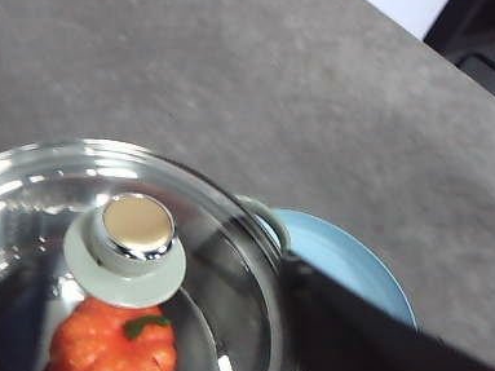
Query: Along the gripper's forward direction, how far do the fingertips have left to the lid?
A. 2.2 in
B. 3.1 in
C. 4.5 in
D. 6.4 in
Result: D.
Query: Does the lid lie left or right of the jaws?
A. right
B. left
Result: B.
